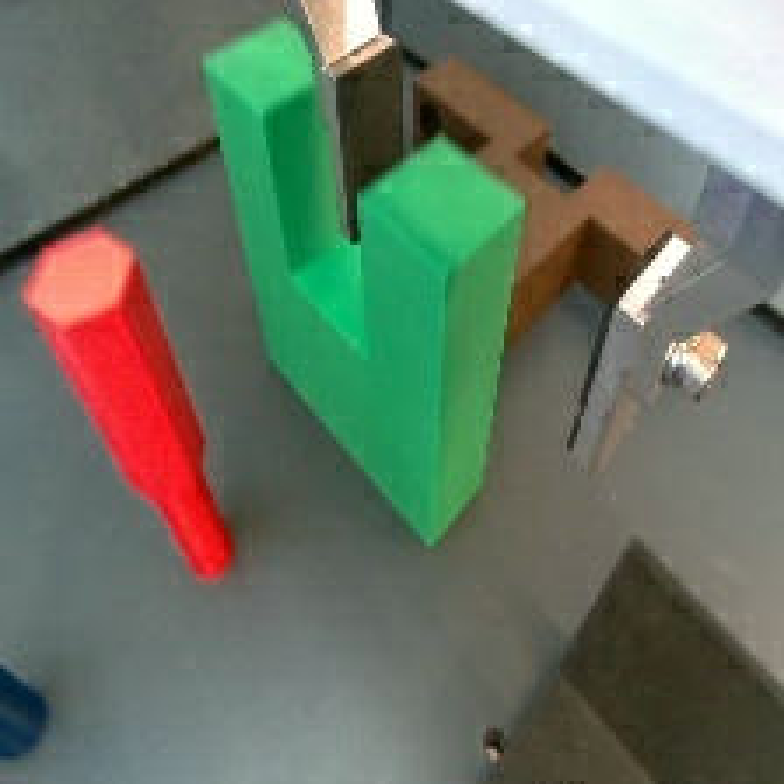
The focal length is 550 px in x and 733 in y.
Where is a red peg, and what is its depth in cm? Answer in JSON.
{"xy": [89, 295], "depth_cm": 11.5}
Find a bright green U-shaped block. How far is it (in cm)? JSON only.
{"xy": [393, 341], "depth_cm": 15.3}
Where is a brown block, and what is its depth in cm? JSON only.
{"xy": [600, 236], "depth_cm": 24.9}
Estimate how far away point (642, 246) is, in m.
0.240
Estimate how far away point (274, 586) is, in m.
0.193
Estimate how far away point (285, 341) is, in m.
0.216
